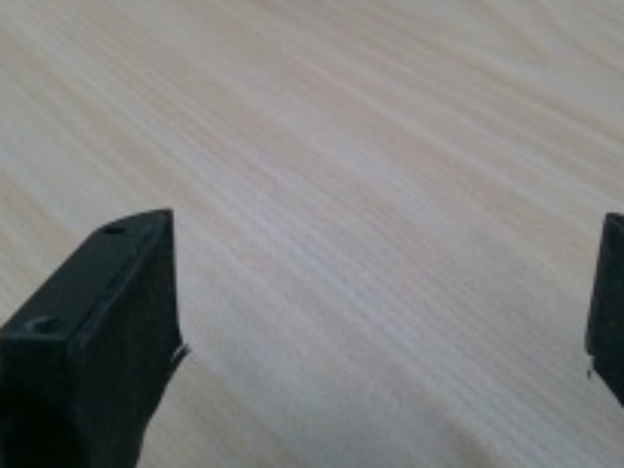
Prompt: Tell me the distance between the camera and the spot at pixel 342,229. Reply in plain English.
Response: 15.4 cm or so.

Prompt: Find the depth of the spot at pixel 111,129. Reply in plain English.
Response: It's 16.9 cm away.

Prompt: distance camera the spot at pixel 126,317
Reply in plain English.
Response: Roughly 7.9 cm.

